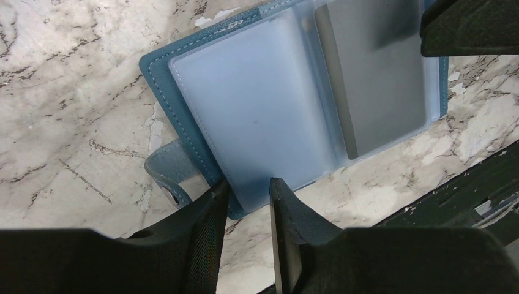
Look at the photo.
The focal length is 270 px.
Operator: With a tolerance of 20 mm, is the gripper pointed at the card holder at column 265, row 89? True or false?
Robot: false
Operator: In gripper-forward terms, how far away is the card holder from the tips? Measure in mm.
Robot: 23 mm
